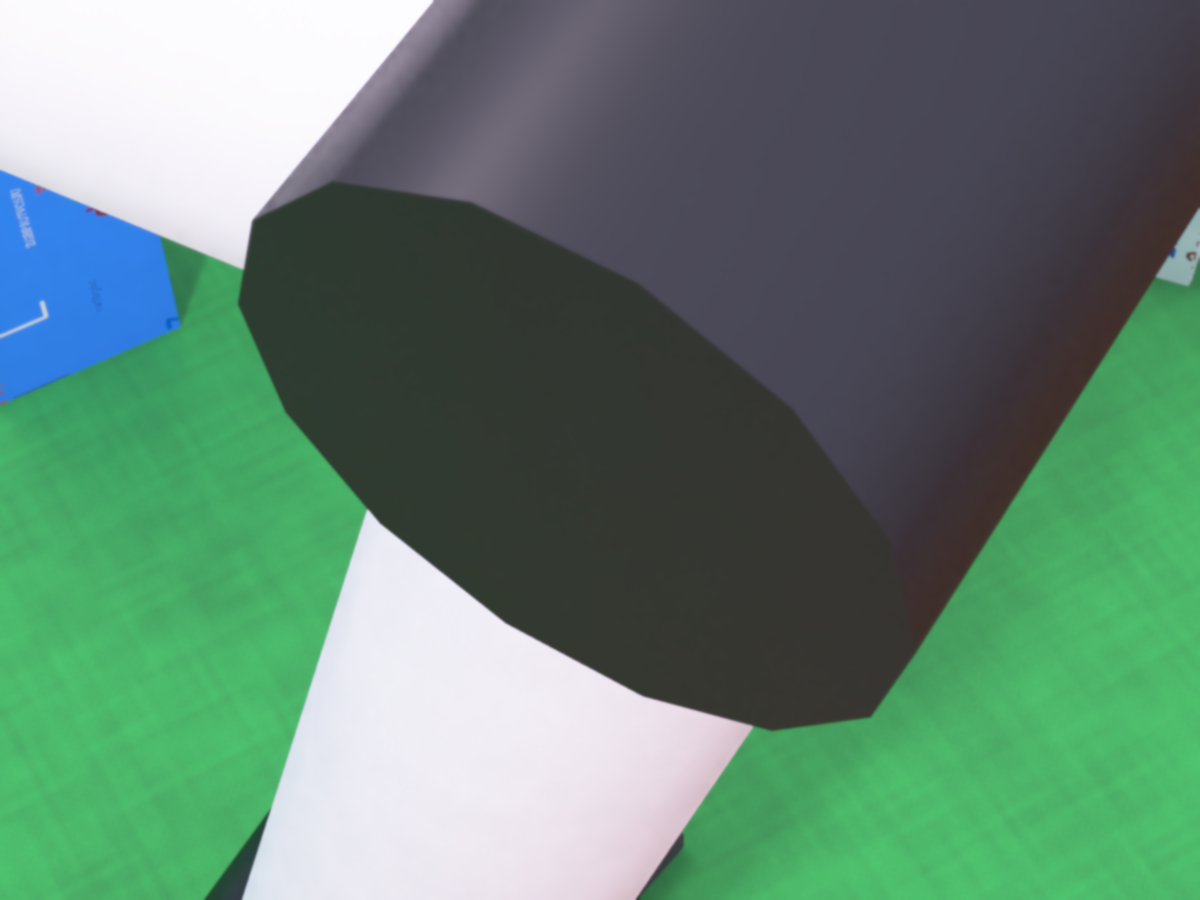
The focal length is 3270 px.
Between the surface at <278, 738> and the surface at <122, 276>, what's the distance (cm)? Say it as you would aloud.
sixteen centimetres
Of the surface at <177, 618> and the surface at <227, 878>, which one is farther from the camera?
the surface at <177, 618>
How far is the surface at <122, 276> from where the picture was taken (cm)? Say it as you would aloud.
one hundred seven centimetres
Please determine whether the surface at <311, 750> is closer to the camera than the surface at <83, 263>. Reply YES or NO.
YES
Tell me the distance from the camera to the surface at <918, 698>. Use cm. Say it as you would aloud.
one hundred two centimetres
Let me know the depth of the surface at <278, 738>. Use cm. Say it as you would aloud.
one hundred two centimetres
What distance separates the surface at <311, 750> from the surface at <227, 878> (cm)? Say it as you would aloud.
twenty-one centimetres
